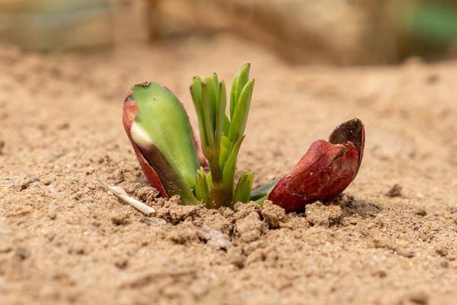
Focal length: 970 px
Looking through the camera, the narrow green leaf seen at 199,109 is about 15.8 cm away.
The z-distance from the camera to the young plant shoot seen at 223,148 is 16.4 cm.
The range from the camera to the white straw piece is 16.4 cm.
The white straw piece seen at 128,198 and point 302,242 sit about 3.1 cm from each other.
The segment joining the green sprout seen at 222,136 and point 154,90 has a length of 2.0 cm.
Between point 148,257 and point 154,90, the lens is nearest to point 148,257.
